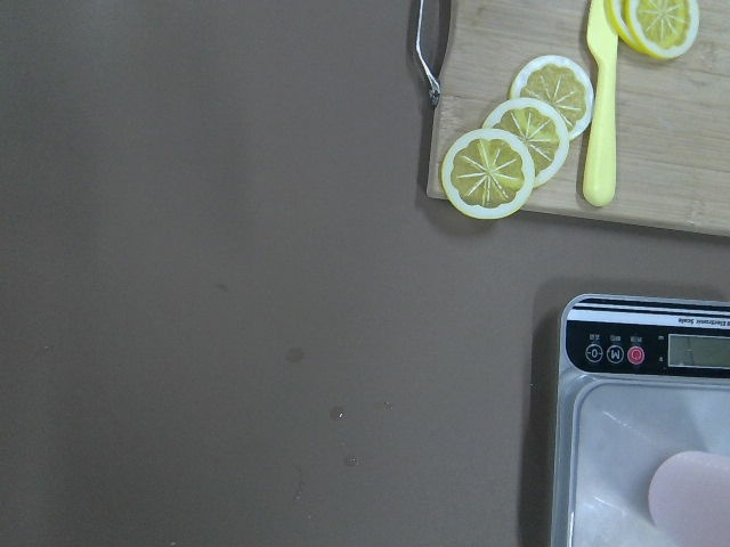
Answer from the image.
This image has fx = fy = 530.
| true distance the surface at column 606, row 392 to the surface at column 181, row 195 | 12 inches |
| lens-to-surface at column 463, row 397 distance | 14 inches |
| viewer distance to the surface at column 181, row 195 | 13 inches |
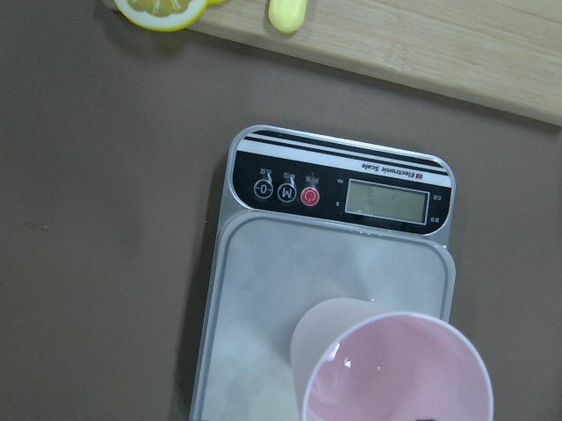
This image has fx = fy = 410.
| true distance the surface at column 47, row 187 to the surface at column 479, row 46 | 12 inches |
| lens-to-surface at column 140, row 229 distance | 10 inches |
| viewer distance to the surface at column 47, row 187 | 10 inches |
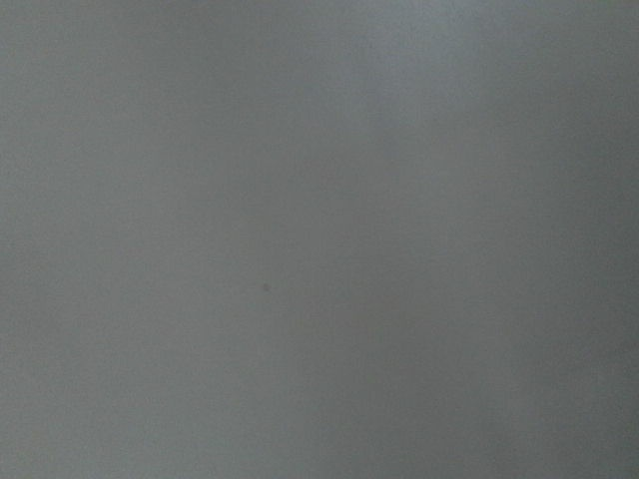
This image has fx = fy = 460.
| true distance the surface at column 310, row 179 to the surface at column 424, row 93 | 5 inches |
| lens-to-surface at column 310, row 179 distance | 15 inches |
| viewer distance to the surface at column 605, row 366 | 16 inches |
